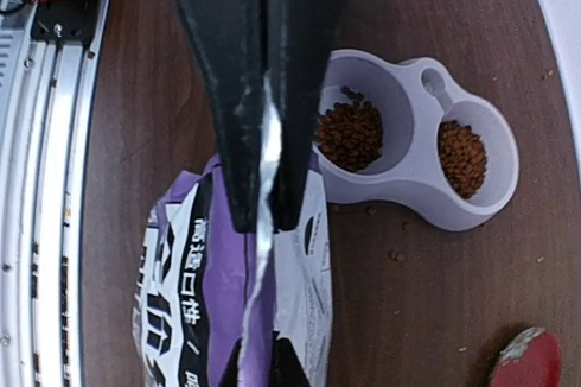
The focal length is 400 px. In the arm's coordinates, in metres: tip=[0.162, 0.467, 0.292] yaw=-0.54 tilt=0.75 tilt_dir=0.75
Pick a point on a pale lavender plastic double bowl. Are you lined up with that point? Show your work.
Pale lavender plastic double bowl: at (420, 110)
Where the gripper would land if lowered vertically: (187, 287)
Gap right in the image ≈ 0.226 m
Gap up in the image ≈ 0.167 m
Image right, in the arm's axes = (cos(yaw), sin(yaw)) = (cos(-0.54), sin(-0.54)) = (0.858, -0.514)
Image up, in the arm's axes = (-sin(yaw), cos(yaw)) = (0.514, 0.858)
Move = gap right * image right + gap up * image up = 0.226 * (0.858, -0.514) + 0.167 * (0.514, 0.858) = (0.280, 0.027) m
New position = tip + move = (0.162, 0.467) + (0.280, 0.027) = (0.442, 0.494) m
Distance to move = sqrt(0.280^2 + 0.027^2) = 0.281 m
Lined up (within 0.02 m)? 0.281 >= 0.02, so no
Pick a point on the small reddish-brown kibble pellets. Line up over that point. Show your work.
Small reddish-brown kibble pellets: at (349, 133)
Where the gripper would land if lowered vertically: (187, 287)
Gap right in the image ≈ 0.158 m
Gap up in the image ≈ 0.149 m
Image right, in the arm's axes = (cos(yaw), sin(yaw)) = (cos(-0.54), sin(-0.54)) = (0.858, -0.514)
Image up, in the arm's axes = (-sin(yaw), cos(yaw)) = (0.514, 0.858)
Move = gap right * image right + gap up * image up = 0.158 * (0.858, -0.514) + 0.149 * (0.514, 0.858) = (0.212, 0.047) m
New position = tip + move = (0.162, 0.467) + (0.212, 0.047) = (0.374, 0.514) m
Distance to move = sqrt(0.212^2 + 0.047^2) = 0.217 m
Lined up to begin with (within 0.02 m)? 0.217 >= 0.02, so no
